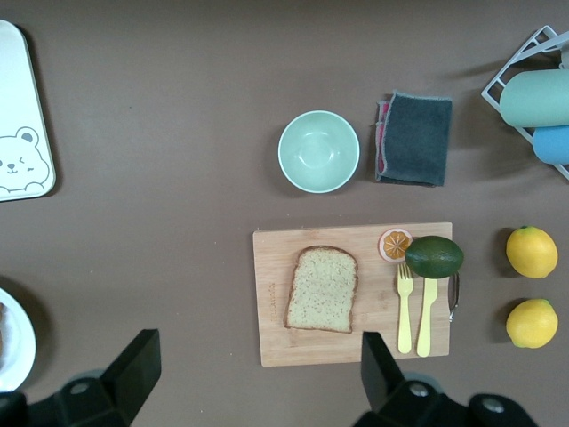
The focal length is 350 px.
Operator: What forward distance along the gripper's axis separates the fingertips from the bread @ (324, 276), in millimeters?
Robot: 387
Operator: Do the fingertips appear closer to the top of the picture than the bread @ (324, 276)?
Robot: nope
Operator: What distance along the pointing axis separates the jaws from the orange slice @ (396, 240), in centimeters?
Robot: 40.1
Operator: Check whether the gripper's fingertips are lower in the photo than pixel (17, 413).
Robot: nope
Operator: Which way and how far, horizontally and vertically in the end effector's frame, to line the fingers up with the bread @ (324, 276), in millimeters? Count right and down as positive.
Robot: 77, 85
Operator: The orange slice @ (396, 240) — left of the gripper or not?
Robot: nope
